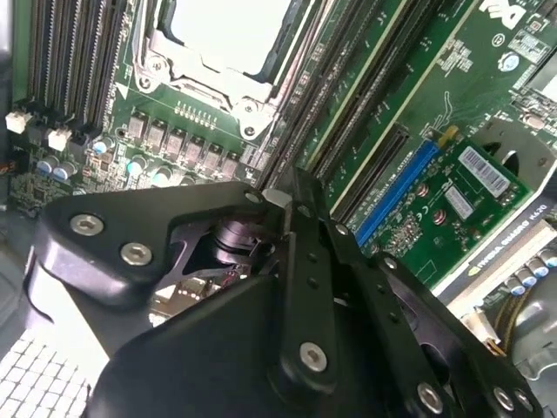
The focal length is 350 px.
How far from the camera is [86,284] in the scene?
0.068 metres

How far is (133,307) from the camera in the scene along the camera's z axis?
72 millimetres

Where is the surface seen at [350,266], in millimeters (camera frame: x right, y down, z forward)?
(22, 18, 106)

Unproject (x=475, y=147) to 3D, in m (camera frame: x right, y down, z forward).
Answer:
(0.083, -0.025, 0.144)

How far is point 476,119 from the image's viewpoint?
0.558 feet

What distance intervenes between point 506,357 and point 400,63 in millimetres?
199

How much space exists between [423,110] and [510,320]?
0.526ft

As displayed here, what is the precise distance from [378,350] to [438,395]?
14 mm

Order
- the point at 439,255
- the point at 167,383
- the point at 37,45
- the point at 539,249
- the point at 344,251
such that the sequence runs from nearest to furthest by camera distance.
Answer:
1. the point at 167,383
2. the point at 344,251
3. the point at 439,255
4. the point at 37,45
5. the point at 539,249

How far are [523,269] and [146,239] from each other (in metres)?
0.233

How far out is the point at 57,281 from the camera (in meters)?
0.069

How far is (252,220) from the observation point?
0.389 ft

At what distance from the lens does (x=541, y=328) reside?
211mm

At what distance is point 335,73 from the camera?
16.1cm

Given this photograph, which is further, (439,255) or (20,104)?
(20,104)

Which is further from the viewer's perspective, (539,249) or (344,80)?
(539,249)

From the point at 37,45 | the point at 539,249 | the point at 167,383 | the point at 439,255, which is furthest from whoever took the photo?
the point at 539,249

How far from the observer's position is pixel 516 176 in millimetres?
123

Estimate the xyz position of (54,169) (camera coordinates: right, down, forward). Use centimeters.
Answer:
(-12.4, -2.0, 19.0)

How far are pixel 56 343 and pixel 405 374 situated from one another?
0.249 feet

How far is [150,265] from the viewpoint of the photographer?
0.072m

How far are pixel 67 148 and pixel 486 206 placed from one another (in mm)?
208
